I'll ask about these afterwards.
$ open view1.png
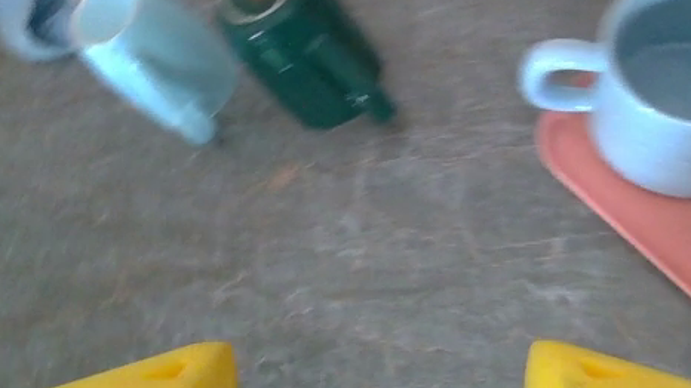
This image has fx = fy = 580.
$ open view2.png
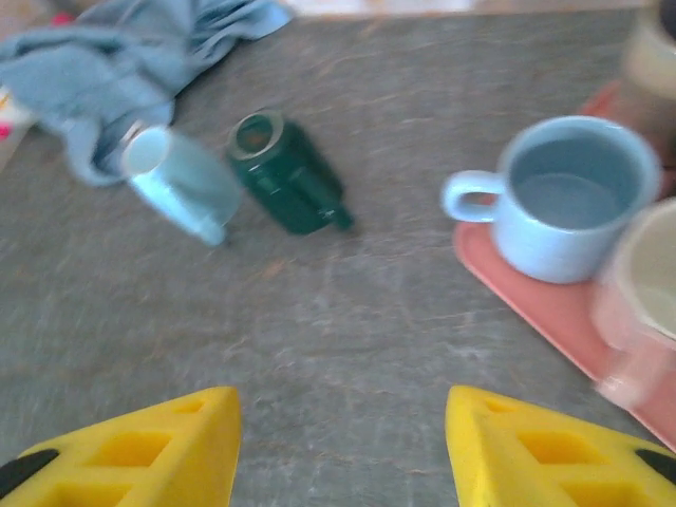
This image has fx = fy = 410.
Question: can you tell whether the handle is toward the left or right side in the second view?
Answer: Right.

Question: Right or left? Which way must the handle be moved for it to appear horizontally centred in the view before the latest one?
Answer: Left.

